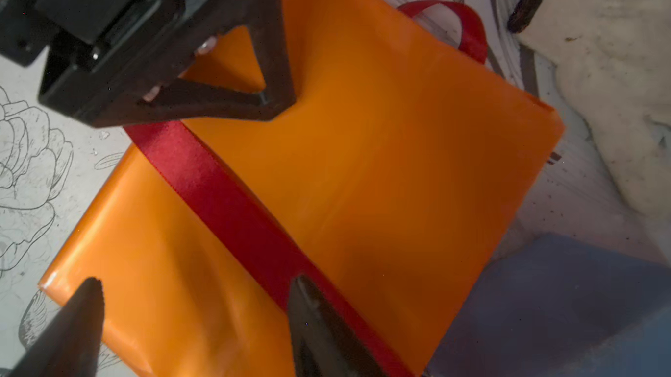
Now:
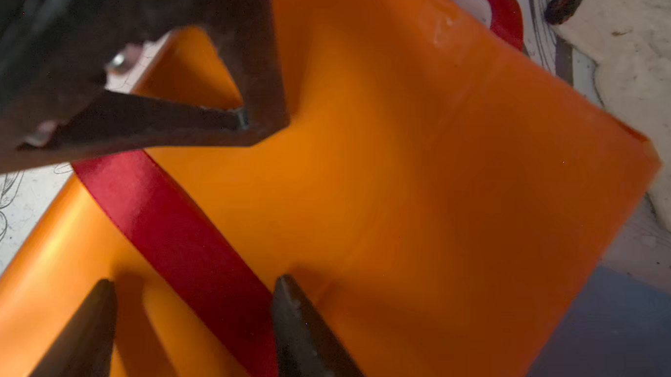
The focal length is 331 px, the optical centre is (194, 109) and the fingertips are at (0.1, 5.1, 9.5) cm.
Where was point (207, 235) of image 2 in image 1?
[238, 189]
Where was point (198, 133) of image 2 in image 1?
[234, 106]
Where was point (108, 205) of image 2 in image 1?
[158, 165]
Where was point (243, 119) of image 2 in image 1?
[264, 97]
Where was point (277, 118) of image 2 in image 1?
[287, 95]
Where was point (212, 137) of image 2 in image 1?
[243, 110]
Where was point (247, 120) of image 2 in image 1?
[266, 97]
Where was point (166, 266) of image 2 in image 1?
[208, 216]
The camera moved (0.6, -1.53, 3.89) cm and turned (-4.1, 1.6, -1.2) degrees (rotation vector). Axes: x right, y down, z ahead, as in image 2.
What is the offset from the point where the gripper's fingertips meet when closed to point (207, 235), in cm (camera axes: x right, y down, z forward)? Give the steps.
Match in image 1: (238, 189)
Lens distortion: small
With the camera's turn undone = (238, 189) rotated by (4.1, -1.6, 1.2) degrees = (227, 165)
Parallax in y = 165 - 235 = -70 px
Pixels from centre = 165 - 109 = 56 px
Depth = (focal length · move down - pixels from centre · move ahead) / parallax = (331 · (-1.53) - 56 · 3.89) / (-70) = (-506.43 - 217.84) / (-70) = -724.27 / (-70) = 10.3 cm
Right of the camera ≈ 0.4 cm
Down from the camera ≈ 3.7 cm
From the fingertips = (right, down, depth) - fingertips = (0.4, 3.7, 10.3) - (0.1, 5.1, 9.5) = (0.3, -1.4, 0.8) cm
Between the fingers? maybe
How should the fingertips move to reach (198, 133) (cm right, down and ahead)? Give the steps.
Match in image 1: (234, 106)
Lens distortion: small
With the camera's turn undone = (234, 106) rotated by (4.1, -1.6, 1.2) degrees = (225, 83)
Parallax in y = 83 - 133 = -50 px
Pixels from centre = 83 - 109 = -26 px
Depth = (focal length · move down - pixels from centre · move ahead) / parallax = (331 · (-1.53) - (-26) · 3.89) / (-50) = (-506.43 - (-101.14)) / (-50) = -405.29 / (-50) = 8.1 cm
Right of the camera = (x - centre x) · depth / focal length = (198 - 194) · 8.1 / 331 = 0.1 cm
Down from the camera = (y - centre y) · depth / focal length = (133 - 109) · 8.1 / 331 = 0.6 cm
From the fingertips = (right, down, depth) - fingertips = (0.1, 0.6, 8.1) - (0.1, 5.1, 9.5) = (0.0, -4.5, -1.4) cm
Between the fingers? no
